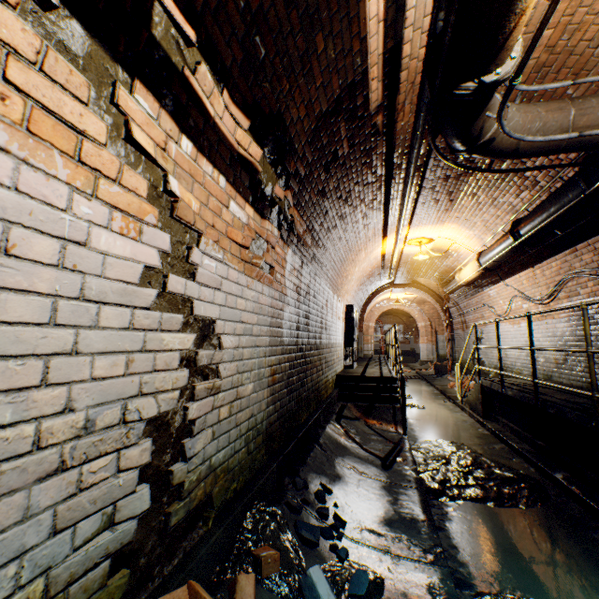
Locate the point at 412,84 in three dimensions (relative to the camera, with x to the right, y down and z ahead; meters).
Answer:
(1.31, -2.49, 3.47)

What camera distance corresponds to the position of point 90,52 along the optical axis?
1037 mm

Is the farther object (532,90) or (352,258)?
(352,258)

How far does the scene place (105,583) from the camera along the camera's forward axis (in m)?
1.09

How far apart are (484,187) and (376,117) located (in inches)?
132

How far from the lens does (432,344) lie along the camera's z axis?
20.4m

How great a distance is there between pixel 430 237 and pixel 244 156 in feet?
25.0

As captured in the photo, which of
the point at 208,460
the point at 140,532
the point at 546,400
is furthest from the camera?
the point at 546,400

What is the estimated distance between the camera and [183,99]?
1.50 m

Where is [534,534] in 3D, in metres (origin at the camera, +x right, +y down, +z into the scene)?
(2.21, 2.21, 2.81)

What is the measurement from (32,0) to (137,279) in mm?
870

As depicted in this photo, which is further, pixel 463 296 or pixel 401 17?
pixel 463 296

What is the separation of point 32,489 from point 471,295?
12343 mm

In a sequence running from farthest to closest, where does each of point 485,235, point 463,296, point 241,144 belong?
1. point 463,296
2. point 485,235
3. point 241,144

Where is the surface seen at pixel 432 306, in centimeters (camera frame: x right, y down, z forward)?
(903, 48, 2028)

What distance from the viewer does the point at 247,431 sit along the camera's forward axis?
7.62ft

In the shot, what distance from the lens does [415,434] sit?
5832 mm

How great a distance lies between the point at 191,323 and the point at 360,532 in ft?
7.60

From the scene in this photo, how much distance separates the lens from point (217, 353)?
6.02 ft

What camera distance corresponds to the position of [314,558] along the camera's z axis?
6.81 ft

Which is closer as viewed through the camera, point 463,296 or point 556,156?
point 556,156

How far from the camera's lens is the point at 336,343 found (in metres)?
7.43

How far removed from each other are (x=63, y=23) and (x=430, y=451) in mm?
5770
